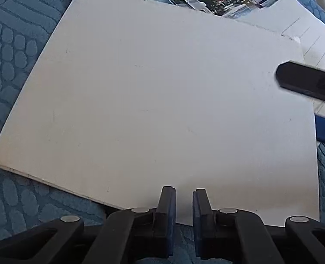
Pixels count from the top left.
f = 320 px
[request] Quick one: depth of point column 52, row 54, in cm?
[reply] about 21.1 centimetres
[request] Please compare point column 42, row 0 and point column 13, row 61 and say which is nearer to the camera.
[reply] point column 13, row 61
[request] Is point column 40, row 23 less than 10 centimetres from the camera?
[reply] no
